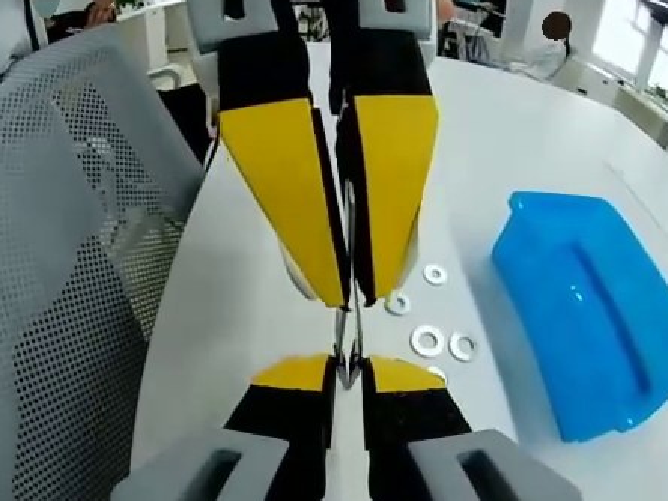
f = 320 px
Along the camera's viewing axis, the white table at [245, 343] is 6.5 inches out.
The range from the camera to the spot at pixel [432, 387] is 3.4 inches.
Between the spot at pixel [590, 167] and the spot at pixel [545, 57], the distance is 77.5 inches.
